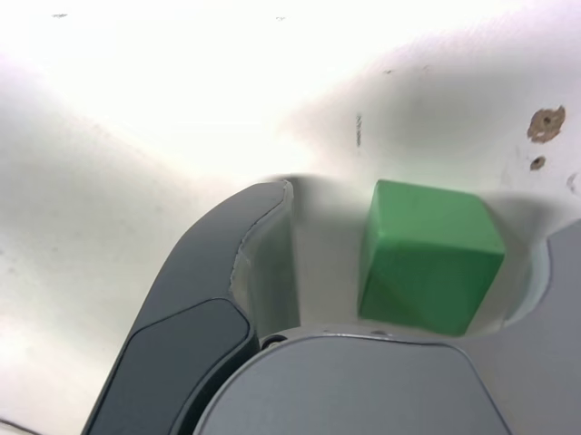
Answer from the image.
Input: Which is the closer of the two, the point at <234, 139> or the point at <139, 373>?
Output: the point at <139, 373>
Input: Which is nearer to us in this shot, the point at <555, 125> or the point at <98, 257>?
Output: The point at <555, 125>, it seems.
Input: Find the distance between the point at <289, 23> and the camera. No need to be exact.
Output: I'd estimate 12 cm.
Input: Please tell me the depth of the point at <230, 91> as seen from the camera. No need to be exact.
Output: 14 cm or so.
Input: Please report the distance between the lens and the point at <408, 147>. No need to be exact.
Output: About 14 cm.
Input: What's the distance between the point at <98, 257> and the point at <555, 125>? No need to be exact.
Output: Looks like 22 cm.
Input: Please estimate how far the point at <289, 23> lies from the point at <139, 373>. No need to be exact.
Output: My estimate is 11 cm.
